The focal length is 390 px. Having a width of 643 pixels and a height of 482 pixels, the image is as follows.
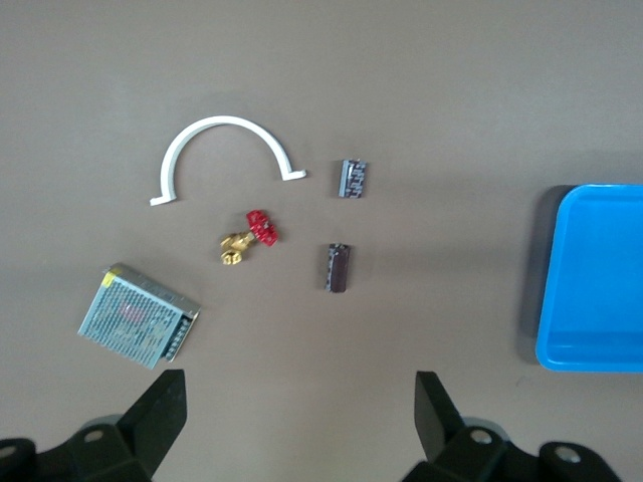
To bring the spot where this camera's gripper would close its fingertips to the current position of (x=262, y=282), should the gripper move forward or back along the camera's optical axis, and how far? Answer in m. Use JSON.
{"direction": "forward", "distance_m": 0.380}

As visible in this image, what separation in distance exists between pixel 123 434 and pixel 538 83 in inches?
22.35

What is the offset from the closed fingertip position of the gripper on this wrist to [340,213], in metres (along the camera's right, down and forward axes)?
(0.031, -0.105, 0.361)

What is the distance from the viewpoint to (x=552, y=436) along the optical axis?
1.997 feet

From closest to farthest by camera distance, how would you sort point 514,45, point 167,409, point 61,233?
1. point 167,409
2. point 514,45
3. point 61,233

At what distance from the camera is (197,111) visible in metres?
0.492

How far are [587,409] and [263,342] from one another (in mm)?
510

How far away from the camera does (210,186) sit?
20.22 inches

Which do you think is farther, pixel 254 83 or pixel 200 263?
pixel 200 263

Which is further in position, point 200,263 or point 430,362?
point 430,362

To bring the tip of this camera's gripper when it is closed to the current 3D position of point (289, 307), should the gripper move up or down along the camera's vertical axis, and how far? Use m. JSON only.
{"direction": "down", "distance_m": 0.027}

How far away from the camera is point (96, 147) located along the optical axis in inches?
19.66

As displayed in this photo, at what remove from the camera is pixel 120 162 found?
50.4 cm

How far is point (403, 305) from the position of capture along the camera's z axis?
21.87 inches

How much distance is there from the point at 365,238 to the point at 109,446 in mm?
452

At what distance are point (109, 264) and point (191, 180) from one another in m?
0.168

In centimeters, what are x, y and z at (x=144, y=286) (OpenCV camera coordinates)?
(-23.9, 5.5, 51.4)

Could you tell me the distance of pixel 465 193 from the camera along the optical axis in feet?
1.711

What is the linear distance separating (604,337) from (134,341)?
2.214 ft

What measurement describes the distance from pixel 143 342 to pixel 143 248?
130 millimetres

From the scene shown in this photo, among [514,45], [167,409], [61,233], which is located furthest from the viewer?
[61,233]

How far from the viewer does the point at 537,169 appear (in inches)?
20.32

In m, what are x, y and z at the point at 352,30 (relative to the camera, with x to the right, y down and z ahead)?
(0.034, -0.263, 0.475)

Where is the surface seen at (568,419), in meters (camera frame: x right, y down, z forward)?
(0.380, 0.272, 0.602)

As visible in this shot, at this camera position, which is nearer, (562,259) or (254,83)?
(254,83)

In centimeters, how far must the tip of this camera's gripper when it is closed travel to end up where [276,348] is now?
41.7

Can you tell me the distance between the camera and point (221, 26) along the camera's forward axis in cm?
47.1
